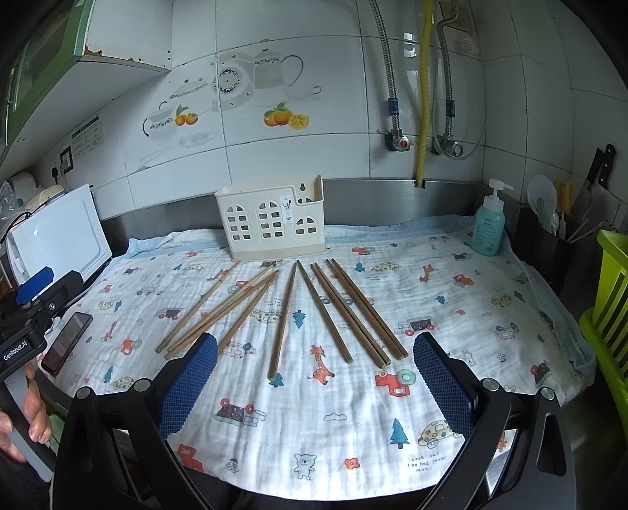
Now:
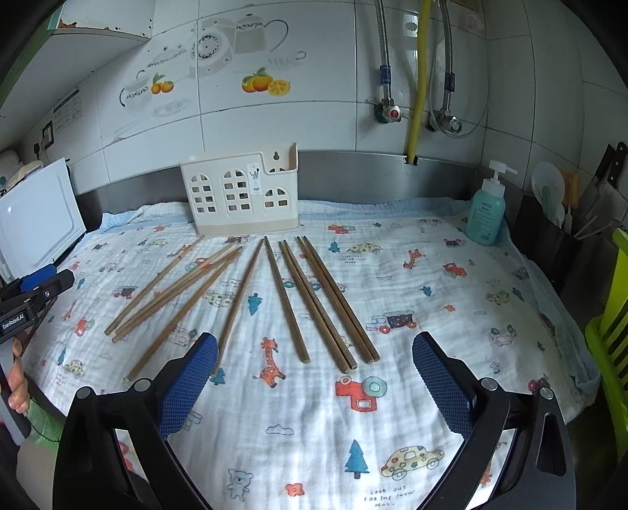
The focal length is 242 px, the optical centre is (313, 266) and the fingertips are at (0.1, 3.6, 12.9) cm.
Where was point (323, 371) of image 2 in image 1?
[364, 368]
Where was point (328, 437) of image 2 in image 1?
[374, 418]
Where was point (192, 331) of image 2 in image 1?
[246, 345]
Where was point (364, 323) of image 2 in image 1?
[392, 329]
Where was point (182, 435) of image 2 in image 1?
[249, 430]
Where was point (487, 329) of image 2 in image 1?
[493, 327]
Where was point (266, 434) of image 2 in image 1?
[324, 422]
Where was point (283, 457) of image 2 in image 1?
[340, 438]
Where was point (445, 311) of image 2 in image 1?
[457, 314]
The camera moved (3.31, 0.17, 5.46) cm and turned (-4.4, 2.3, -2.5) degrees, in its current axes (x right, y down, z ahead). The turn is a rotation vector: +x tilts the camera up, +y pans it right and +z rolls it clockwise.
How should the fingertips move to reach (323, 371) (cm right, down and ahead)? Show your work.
In image 1: (364, 368)
Lens distortion: too large to triangulate
Depth by eye ≈ 20.4 cm
Right of the camera ≈ 0.9 cm
Down from the camera ≈ 9.4 cm
From the fingertips = (right, down, depth) - fingertips = (0.9, 9.4, 20.4) - (0.1, 3.6, 12.9) = (0.8, 5.8, 7.5) cm
Between the fingers? no
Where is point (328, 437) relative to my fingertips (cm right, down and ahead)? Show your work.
In image 1: (374, 418)
Lens distortion: significant, but it mostly cancels in the depth
Corrected for the turn = (374, 418) rotated by (4.4, -2.3, 2.5) degrees = (355, 394)
Disparity in y = 394 - 437 = -43 px
Pixels from centre = 394 - 266 = 128 px
Depth = (focal length * move down - pixels from centre * move ahead) / disparity = (242 * 0.17 - 128 * 5.46) / (-43) = (41.14 - 698.88) / (-43) = -657.74 / (-43) = 15.3 cm
Right of the camera ≈ 1.2 cm
Down from the camera ≈ 13.2 cm
From the fingertips = (right, down, depth) - fingertips = (1.2, 13.2, 15.3) - (0.1, 3.6, 12.9) = (1.1, 9.6, 2.4) cm
Between the fingers? no
